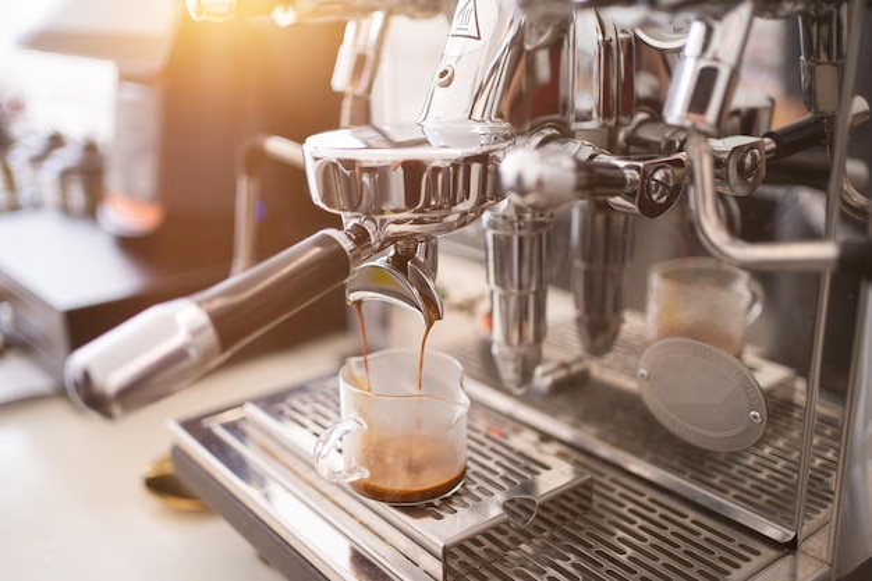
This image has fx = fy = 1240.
The dark handle grip at (275, 289) and the clear glass cup at (399, 427) sit about 121 mm from each other.
The surface at (99, 453) and the surface at (837, 48) sit about 467 mm from each other.
The surface at (798, 225) and the glass cup handle at (332, 452) sit about 241 mm from each other.
In this image, the depth of the glass cup handle at (332, 452) is roughly 536 mm.
Comparing the surface at (837, 48) with the surface at (99, 453), the nearer to the camera is the surface at (837, 48).
The dark handle grip at (275, 289) lies at roughly 439 mm from the camera.
Along the camera's viewing axis, the clear glass cup at (399, 427) is 535 mm out.
